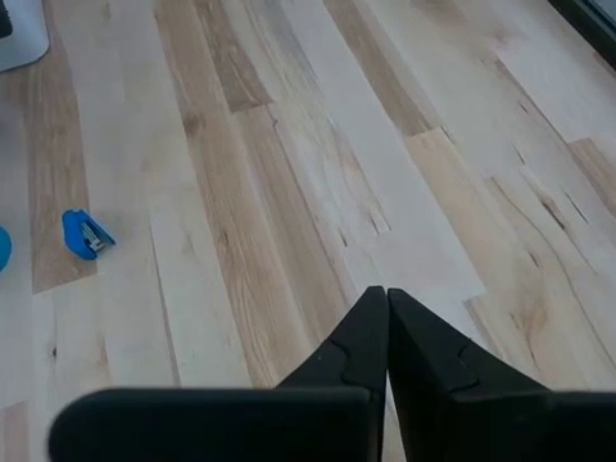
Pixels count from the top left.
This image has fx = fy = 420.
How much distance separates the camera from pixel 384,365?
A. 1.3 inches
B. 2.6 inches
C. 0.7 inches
B
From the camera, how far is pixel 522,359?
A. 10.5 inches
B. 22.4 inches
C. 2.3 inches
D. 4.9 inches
A
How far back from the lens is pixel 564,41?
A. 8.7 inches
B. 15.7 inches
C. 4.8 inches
B
